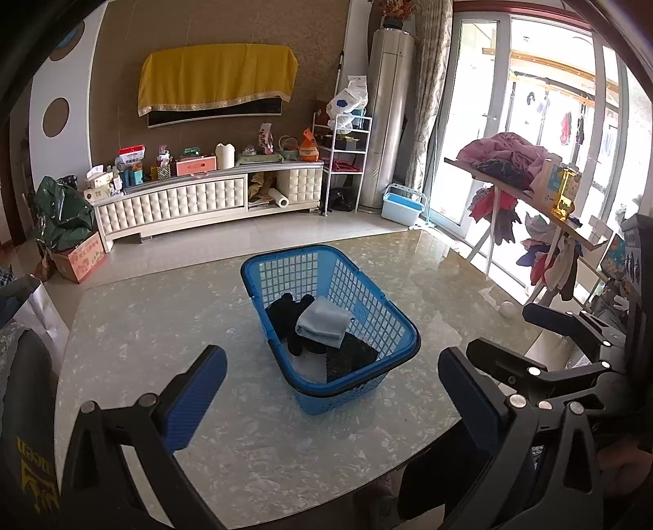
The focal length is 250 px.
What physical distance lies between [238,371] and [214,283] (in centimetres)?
24.5

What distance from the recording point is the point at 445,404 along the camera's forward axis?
0.340 meters

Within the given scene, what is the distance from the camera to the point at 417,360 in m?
0.417

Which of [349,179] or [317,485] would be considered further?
[349,179]

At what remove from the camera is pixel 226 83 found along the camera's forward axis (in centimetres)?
124.4

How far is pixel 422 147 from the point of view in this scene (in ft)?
6.043

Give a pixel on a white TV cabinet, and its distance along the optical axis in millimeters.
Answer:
(196,200), 1425 millimeters

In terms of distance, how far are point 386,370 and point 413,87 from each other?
7.435 ft

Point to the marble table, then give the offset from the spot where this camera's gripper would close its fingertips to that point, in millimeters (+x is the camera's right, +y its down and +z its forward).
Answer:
(163, 310), offset (-347, 42, 306)

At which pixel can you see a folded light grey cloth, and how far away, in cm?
(323, 322), 33.2 cm

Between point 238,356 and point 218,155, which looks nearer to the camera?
point 238,356

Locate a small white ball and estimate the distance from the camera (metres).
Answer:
(507, 309), 0.545 metres

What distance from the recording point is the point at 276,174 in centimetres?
190.3

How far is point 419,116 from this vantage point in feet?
5.575

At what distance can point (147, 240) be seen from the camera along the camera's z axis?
1393 millimetres

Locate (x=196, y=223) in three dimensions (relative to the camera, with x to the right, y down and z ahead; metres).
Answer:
(-0.904, -0.340, 1.504)

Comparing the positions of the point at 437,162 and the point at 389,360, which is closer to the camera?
the point at 389,360

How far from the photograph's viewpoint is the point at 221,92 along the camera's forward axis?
4.153ft

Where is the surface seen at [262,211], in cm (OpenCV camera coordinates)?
(-48.9, -45.1, 174.3)

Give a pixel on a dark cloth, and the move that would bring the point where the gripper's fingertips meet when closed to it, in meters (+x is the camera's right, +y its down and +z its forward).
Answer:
(351, 357), offset (0.029, 0.076, 0.186)

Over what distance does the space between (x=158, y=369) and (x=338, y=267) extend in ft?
1.214

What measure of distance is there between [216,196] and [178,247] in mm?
417

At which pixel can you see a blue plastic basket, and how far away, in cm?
[369,298], 38.1 cm
